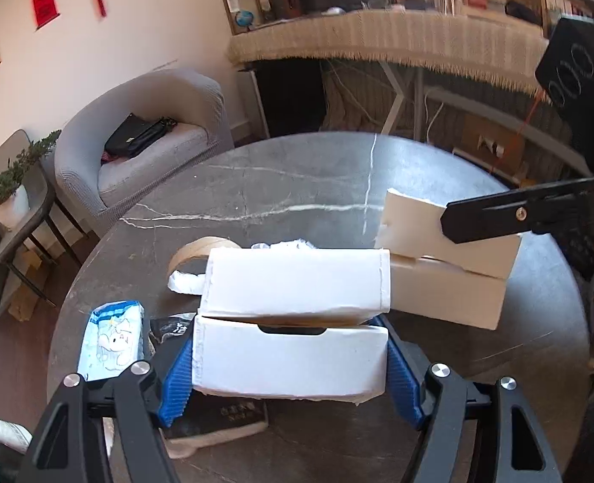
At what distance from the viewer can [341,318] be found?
0.316 feet

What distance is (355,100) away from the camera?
1.379 m

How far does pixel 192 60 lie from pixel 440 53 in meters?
1.308

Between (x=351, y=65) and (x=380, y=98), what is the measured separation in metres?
0.263

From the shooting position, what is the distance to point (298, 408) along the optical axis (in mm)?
117

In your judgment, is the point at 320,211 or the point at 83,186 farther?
the point at 83,186

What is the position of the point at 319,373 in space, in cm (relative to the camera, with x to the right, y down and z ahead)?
(0.9, 4.7, 8.6)

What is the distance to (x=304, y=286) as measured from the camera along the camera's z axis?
9.9 cm

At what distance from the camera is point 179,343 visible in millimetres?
85

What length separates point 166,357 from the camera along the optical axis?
0.254ft

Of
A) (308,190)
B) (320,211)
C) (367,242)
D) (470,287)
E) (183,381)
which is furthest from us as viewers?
(308,190)

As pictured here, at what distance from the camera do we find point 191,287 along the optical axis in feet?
0.579

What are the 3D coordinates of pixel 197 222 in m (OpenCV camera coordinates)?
(-0.094, -0.019, 0.237)

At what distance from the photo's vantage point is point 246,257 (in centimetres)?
10.4

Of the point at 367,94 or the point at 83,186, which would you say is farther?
the point at 367,94

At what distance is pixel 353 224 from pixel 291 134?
1484 mm

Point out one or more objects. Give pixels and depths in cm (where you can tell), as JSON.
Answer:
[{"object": "cardboard tape ring", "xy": [193, 255]}, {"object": "fringed desk", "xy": [376, 37], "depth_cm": 62.1}, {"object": "round grey marble table", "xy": [313, 187], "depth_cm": 24.4}, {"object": "blue-white wrapper", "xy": [114, 344], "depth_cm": 13.4}, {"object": "black packet", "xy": [223, 417], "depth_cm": 9.7}, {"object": "plant", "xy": [14, 178]}]

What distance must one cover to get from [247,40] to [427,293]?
59.84 inches
